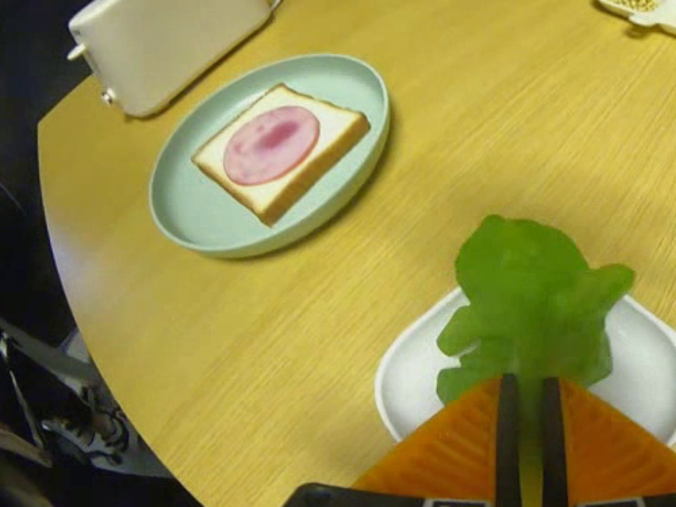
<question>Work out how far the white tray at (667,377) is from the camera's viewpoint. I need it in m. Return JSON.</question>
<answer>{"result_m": 0.161}</answer>
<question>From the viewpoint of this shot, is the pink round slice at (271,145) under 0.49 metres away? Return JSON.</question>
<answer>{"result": true}</answer>
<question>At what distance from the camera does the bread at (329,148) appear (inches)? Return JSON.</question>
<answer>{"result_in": 12.0}</answer>
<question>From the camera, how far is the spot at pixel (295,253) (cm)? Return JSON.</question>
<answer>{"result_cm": 29.7}</answer>
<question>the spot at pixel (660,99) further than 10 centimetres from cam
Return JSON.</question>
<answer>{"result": true}</answer>
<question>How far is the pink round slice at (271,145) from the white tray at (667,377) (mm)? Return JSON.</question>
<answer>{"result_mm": 307}</answer>
